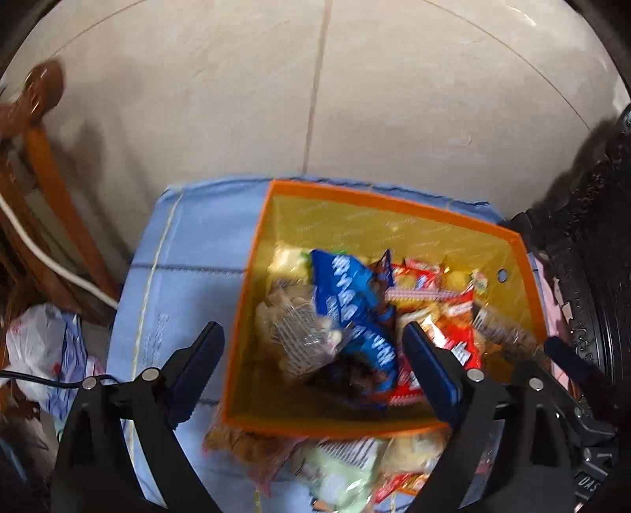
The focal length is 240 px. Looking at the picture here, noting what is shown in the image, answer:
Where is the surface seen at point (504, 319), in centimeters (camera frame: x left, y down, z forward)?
(-21.6, 6.7, 20.4)

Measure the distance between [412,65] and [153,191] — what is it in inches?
17.80

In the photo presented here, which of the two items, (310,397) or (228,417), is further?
(310,397)

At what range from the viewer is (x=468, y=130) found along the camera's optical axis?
0.26 meters

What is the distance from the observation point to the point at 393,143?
296mm

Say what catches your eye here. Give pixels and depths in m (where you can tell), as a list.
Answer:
- pale green packet [335, 473]
- light blue cloth [189, 253]: 0.301 m
- beige tiled floor [354, 99]: 0.245 m
- orange box [394, 205]: 0.241 m

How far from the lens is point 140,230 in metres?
0.46

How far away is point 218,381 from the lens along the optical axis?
22.9cm

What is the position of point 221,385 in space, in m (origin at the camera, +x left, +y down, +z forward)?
(0.100, 0.137, 0.227)

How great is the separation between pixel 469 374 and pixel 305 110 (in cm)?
30.6

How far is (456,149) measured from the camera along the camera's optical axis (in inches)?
11.35

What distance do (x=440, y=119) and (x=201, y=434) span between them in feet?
1.58

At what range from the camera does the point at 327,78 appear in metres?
0.22

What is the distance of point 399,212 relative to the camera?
9.86 inches

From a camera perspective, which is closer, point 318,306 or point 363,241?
point 318,306

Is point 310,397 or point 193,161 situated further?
point 193,161

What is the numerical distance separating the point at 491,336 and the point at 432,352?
0.20 metres

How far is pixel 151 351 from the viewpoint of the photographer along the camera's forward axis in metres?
0.23
